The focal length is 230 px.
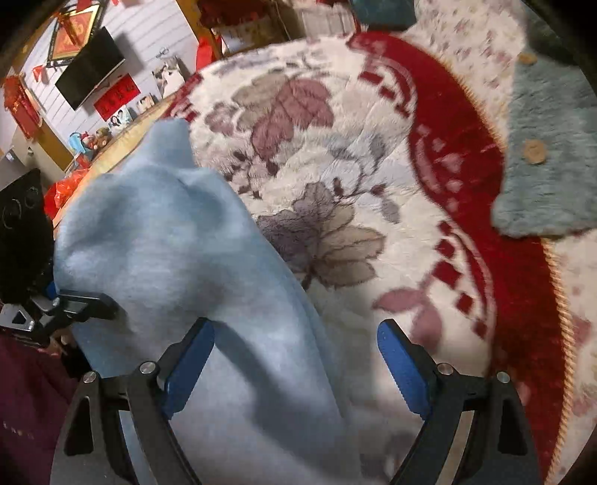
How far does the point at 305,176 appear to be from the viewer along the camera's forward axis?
0.861 ft

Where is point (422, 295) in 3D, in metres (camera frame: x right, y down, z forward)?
(0.109, 0.033, 0.173)

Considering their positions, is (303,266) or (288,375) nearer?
(288,375)

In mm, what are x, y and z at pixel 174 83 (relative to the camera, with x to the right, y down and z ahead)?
(-885, -1272, 1135)

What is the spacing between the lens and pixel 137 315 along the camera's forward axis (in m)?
0.107

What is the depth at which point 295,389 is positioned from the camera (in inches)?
4.34

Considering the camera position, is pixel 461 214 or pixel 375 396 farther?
pixel 461 214

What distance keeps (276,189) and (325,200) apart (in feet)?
0.198

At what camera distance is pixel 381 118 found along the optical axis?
0.746 ft

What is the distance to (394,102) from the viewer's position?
220 millimetres

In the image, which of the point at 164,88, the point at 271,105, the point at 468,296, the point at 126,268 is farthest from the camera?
the point at 164,88

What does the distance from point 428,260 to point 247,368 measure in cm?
17.9

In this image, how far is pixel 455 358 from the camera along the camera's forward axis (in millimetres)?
139

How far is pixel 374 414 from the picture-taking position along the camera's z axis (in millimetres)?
126

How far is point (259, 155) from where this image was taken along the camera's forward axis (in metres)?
0.265

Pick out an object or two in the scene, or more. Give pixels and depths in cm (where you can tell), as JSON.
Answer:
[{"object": "dark television", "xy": [90, 75]}, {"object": "grey-green fluffy garment", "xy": [549, 157]}, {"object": "pants", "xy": [175, 261], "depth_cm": 11.2}]

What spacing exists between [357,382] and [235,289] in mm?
109

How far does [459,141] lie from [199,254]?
0.978ft
